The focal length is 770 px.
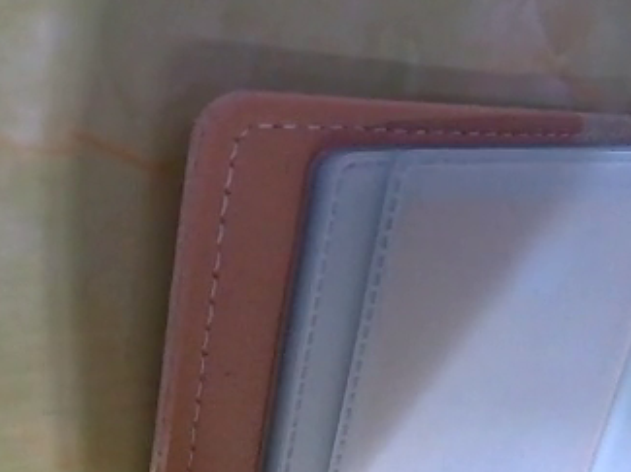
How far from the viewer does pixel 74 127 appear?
70 millimetres

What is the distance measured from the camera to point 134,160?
74 millimetres

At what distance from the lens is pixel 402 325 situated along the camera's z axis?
0.093 metres

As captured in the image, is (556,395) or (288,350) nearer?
(288,350)

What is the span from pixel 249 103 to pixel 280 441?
3.9 centimetres

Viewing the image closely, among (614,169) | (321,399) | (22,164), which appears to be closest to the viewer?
(22,164)

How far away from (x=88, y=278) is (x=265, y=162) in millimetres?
21

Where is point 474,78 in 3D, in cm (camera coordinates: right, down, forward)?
(1.9, -1.9, 10.1)

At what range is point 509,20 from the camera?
10.2 centimetres

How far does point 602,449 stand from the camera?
135mm

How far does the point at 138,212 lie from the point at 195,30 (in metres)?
0.019

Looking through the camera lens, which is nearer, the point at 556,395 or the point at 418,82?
the point at 418,82

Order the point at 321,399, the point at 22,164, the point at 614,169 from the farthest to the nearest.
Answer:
the point at 614,169, the point at 321,399, the point at 22,164

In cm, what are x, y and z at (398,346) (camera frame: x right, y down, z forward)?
(1.0, 1.3, 9.4)

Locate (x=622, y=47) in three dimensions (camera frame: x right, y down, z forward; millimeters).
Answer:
(43, -26, 117)

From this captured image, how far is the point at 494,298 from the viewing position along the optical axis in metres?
0.102

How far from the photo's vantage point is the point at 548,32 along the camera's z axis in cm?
10.7

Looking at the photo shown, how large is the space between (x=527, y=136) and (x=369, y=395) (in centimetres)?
3.9

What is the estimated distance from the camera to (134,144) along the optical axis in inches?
2.91

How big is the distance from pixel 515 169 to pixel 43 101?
0.056m

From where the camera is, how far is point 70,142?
7.0 cm

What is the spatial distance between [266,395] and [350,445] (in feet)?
0.049
